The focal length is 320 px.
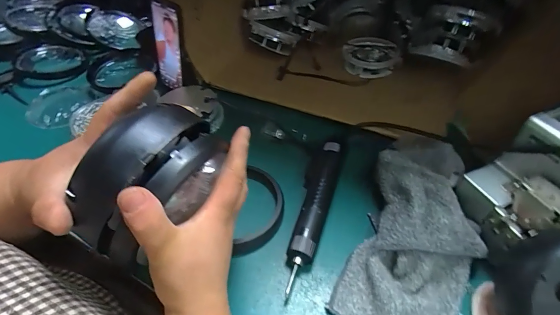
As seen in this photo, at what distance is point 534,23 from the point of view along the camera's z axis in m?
0.475

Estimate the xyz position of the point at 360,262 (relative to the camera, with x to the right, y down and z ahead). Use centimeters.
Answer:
(9.4, 12.3, 37.2)

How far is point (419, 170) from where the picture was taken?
401mm

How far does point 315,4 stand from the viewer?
0.654 metres

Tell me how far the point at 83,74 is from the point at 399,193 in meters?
0.640

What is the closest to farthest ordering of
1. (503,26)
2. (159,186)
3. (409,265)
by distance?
(159,186)
(409,265)
(503,26)

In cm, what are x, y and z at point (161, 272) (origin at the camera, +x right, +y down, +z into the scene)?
(-8.1, 7.9, 21.9)

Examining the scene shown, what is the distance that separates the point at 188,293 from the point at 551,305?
0.296m

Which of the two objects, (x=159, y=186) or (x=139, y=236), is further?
(x=159, y=186)

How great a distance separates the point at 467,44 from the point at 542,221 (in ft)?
1.200

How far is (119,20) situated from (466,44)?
2.367 ft

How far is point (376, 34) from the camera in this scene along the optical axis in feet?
2.257

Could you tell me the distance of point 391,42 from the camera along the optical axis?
0.674 meters

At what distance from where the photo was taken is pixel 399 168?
41.0 cm

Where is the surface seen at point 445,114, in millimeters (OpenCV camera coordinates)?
(326, -85, 626)

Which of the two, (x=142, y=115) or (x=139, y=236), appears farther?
(x=142, y=115)

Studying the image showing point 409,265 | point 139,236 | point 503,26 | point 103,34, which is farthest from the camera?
point 103,34

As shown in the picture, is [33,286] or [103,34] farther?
[103,34]

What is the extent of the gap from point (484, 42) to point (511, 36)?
0.047m

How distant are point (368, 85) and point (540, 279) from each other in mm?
453

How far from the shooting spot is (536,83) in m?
0.475

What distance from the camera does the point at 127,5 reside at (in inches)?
32.25

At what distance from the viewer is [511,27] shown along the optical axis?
1.657ft
